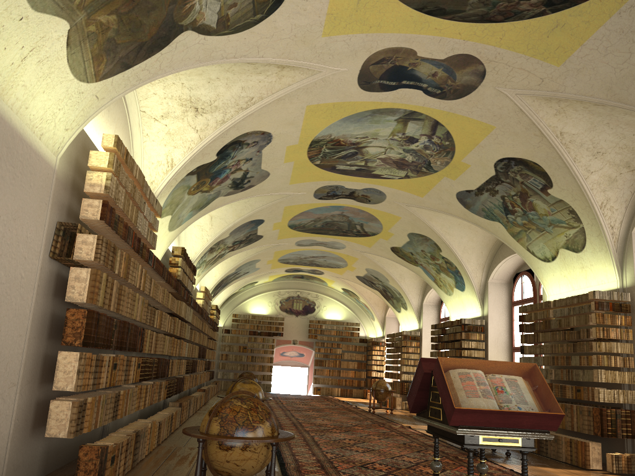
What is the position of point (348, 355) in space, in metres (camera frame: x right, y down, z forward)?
(2.01, 6.99, 36.06)

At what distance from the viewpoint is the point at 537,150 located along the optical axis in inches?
484

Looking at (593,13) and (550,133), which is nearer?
(593,13)

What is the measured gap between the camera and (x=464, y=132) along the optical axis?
12.8 metres

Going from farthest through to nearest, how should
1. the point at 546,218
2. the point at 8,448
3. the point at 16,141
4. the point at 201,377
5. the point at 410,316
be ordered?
the point at 410,316 > the point at 201,377 > the point at 546,218 > the point at 8,448 > the point at 16,141

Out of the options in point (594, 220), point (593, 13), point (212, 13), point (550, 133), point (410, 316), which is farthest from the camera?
point (410, 316)

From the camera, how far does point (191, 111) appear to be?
1091cm

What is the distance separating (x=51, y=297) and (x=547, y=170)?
35.0ft

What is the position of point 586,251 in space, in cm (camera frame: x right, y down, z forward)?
(667, 6, 1361)

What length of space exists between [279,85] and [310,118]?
185 centimetres

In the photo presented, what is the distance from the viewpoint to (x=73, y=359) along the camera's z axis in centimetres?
706

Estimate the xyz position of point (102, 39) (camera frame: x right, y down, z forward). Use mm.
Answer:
(-2547, -2486, 6517)

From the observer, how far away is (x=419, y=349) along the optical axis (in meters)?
27.9

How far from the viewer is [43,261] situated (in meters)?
7.15

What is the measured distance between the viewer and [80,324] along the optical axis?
716 cm

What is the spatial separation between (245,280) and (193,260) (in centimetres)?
1470

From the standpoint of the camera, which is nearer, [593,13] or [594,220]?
[593,13]

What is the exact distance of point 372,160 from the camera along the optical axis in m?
15.3

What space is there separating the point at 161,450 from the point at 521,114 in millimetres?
9901

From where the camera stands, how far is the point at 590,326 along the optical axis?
543 inches

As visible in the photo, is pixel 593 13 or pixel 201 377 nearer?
pixel 593 13

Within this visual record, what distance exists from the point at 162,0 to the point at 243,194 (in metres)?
9.67

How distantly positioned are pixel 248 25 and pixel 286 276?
2798 centimetres
